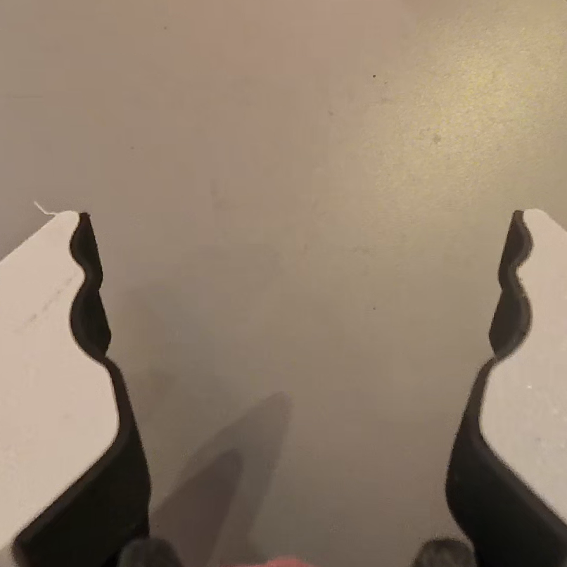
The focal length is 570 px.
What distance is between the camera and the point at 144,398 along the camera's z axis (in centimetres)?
16.5

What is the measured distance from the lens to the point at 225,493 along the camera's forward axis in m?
0.165

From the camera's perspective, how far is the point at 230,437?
0.169 meters

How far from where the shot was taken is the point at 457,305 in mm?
203

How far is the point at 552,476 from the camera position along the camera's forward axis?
0.221ft

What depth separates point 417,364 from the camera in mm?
192

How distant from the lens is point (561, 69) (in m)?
0.251

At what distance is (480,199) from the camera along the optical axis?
218mm

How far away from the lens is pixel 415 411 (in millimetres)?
188
